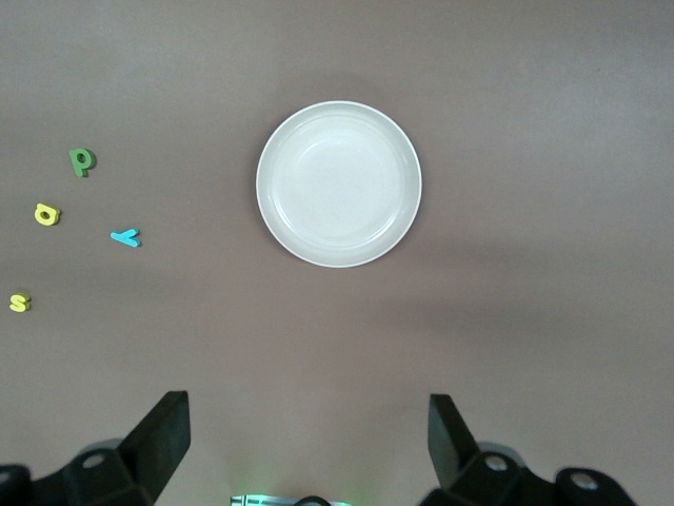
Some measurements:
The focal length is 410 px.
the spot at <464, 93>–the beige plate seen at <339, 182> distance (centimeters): 18.3
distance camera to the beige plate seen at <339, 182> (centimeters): 50.6
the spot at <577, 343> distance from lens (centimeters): 57.6
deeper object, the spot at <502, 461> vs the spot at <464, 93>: spot at <464, 93>
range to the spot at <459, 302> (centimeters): 55.6
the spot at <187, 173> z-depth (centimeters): 50.4
